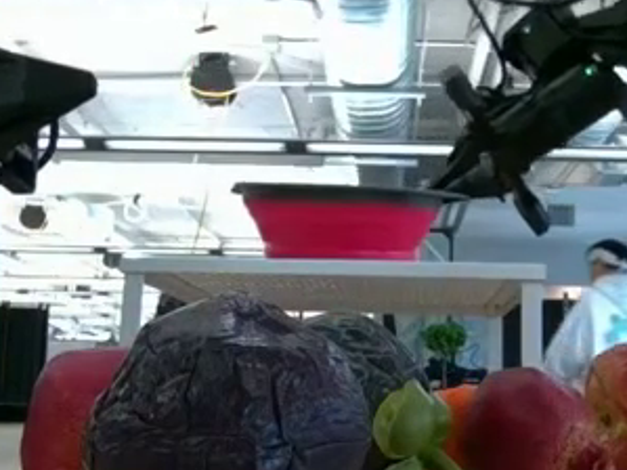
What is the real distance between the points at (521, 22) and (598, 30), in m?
0.096
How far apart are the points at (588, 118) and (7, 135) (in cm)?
48.5
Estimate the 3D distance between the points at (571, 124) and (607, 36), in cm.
7.9
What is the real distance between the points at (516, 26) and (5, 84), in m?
0.486
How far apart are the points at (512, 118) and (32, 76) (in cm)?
41.8
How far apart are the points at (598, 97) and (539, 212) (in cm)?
11.7
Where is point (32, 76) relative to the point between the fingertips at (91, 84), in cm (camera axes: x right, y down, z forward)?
-2.8, 0.0, -1.3
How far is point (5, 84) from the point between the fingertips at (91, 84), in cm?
4.4
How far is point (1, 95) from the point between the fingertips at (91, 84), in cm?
4.7
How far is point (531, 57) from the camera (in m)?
0.668
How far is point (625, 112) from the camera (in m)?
0.629
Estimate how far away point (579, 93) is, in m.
0.628
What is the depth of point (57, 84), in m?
0.386
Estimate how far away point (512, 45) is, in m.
0.690
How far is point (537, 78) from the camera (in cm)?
68.1
